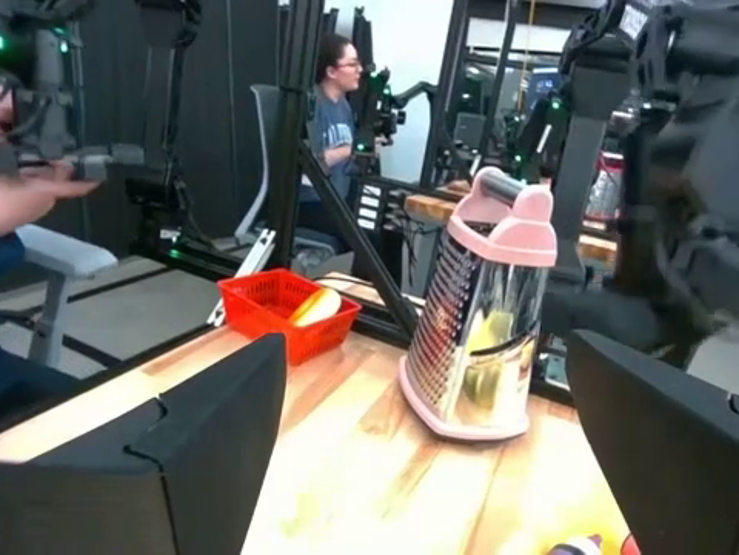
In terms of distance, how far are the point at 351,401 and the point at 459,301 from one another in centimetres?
16.6

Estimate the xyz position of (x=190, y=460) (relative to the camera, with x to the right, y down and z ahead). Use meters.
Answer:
(-0.023, 0.023, 0.065)

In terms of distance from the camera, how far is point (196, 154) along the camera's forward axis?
9.932 feet

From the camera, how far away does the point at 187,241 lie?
0.873 metres

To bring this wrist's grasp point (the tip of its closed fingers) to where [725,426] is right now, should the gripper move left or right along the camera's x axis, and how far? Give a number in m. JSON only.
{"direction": "right", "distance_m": 0.032}

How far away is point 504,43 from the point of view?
2.876 meters

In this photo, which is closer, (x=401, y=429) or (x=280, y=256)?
(x=401, y=429)

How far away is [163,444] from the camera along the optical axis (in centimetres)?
6.2

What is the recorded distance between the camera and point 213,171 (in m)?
3.150

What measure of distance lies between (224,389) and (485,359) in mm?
418

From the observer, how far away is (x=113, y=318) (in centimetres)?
237.0

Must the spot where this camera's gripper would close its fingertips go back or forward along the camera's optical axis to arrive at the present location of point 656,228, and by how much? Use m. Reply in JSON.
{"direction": "forward", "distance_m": 0.207}

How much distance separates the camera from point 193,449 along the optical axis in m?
0.065

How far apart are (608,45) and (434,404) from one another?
0.401 meters

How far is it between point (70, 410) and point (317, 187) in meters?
0.385

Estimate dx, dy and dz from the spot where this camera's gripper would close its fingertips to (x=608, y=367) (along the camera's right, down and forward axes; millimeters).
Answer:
(28, -1, -20)

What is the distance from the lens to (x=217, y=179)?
3.193 m

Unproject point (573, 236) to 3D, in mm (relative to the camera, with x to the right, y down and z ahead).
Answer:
(231, -46, 555)

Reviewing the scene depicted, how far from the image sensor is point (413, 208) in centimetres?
179.1

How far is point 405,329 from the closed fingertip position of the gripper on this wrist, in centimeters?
56.1

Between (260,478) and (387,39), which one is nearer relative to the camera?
(260,478)

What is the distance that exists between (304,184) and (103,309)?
2.085 m

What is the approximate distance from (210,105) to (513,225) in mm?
2966

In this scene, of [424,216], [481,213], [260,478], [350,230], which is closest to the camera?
[260,478]

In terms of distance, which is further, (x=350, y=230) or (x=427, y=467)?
(x=350, y=230)

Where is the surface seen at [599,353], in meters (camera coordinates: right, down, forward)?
(0.044, 0.014, 0.092)

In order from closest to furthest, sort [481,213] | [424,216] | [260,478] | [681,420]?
[681,420], [260,478], [481,213], [424,216]
